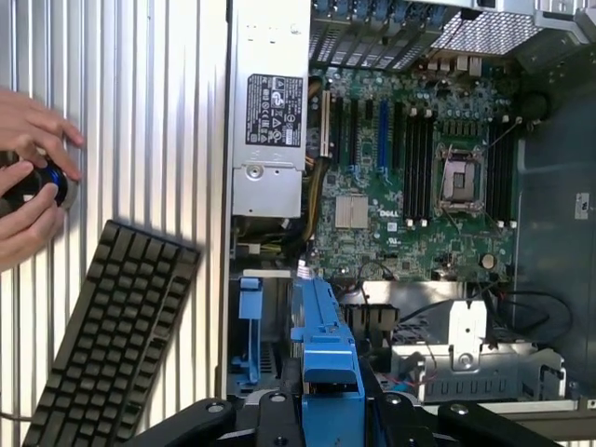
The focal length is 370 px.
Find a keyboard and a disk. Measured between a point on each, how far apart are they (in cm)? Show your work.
Keyboard: at (113, 336), depth ≈ 45.5 cm
Disk: at (325, 345), depth ≈ 11.9 cm
Gap across the image ≈ 25.8 cm
Depth gap = 45.5 - 11.9 = 33.6 cm
Distance = sqrt(gap across the image^2 + depth gap^2) = sqrt(25.8^2 + 33.6^2) = 42.4 cm
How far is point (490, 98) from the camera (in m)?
0.517
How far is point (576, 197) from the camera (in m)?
0.432
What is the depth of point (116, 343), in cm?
45.1
